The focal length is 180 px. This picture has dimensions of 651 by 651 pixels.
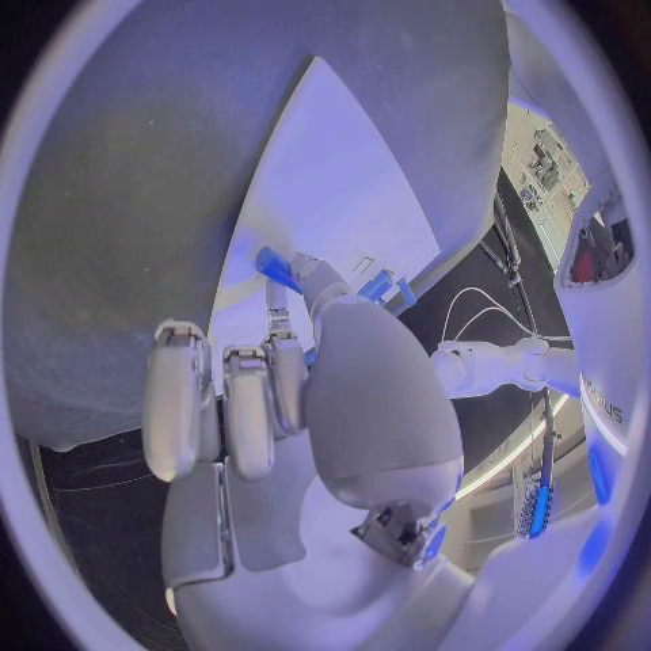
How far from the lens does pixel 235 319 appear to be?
0.157 meters

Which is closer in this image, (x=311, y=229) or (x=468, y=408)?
(x=311, y=229)

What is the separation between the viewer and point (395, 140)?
0.089m

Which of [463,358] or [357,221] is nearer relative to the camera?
[357,221]

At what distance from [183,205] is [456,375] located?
0.462 m

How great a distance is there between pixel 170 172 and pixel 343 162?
87 mm

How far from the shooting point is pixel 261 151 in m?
0.068

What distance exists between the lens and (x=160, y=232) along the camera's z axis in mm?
67

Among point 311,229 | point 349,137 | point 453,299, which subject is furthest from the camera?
point 453,299

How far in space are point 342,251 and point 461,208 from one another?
0.768 ft

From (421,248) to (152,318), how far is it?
33.1 centimetres

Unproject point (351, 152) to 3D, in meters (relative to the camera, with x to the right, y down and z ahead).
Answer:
(0.019, -0.077, 0.085)

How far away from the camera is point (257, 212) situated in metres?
0.088

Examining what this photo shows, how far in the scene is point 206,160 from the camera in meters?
0.057

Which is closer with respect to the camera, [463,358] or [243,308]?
[243,308]

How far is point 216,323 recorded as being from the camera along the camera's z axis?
0.478 feet

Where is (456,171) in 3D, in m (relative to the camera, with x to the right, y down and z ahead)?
(0.149, -0.134, 0.139)

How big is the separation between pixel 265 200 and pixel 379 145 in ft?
0.238

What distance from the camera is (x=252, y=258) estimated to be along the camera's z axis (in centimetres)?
11.4

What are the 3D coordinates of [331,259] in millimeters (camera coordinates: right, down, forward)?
(12, -47, 162)

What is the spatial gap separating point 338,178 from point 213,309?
117 mm

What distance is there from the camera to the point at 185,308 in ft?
0.377

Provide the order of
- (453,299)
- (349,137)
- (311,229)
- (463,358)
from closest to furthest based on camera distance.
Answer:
1. (349,137)
2. (311,229)
3. (463,358)
4. (453,299)
